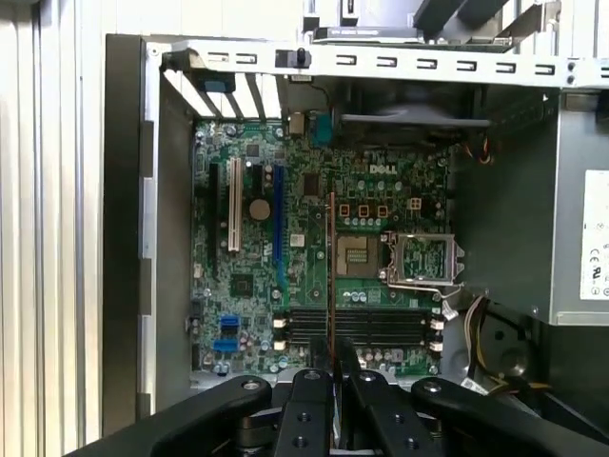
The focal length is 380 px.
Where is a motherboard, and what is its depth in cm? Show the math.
Position in the image: (288, 256)
Edge pixels: (192, 246), (452, 249)
Size in the image = sqrt((452 - 192)^2 + (249 - 246)^2) = 260 px
Real size ≈ 24.5 cm
Distance = focal length * real size / size in the image = 380 * 24.5 / 260 = 35.8 cm
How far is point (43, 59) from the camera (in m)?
0.359
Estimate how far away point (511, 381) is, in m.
0.338
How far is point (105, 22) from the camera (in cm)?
36.0
